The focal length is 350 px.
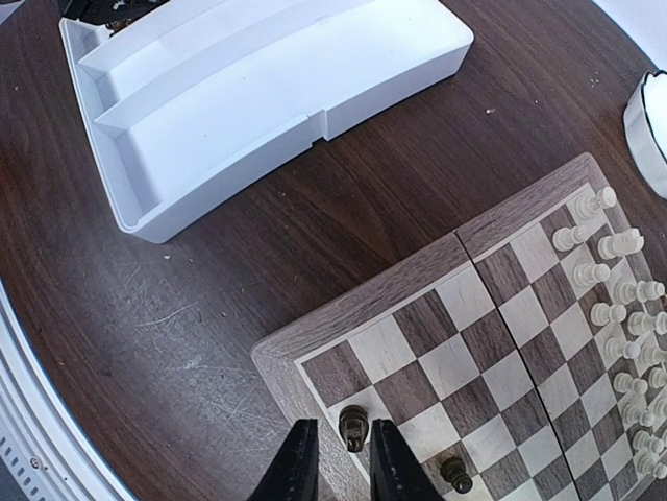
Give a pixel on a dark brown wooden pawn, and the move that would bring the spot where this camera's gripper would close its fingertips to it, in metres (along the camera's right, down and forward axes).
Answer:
(354,426), offset (0.006, 0.036, 0.072)

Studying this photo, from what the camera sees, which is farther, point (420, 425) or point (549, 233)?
point (549, 233)

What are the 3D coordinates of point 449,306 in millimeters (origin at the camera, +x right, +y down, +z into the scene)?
(65, 35, 200)

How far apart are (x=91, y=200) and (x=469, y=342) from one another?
0.964 ft

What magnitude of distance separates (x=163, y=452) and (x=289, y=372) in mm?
124

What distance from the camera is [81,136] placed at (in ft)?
0.800

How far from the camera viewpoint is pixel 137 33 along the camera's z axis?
238mm

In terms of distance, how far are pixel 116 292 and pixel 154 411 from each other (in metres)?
0.090

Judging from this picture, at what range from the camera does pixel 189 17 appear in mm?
256

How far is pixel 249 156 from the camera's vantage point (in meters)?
0.201

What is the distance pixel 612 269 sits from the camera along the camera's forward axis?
0.206m

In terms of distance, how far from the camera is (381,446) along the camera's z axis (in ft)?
0.255

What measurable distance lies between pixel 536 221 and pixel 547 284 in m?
0.042

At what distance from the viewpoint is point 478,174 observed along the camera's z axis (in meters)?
0.242

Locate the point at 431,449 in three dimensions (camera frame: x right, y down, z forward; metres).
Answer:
(0.056, 0.122, 0.185)

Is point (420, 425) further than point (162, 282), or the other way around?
point (162, 282)

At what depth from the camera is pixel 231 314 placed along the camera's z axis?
0.222 meters
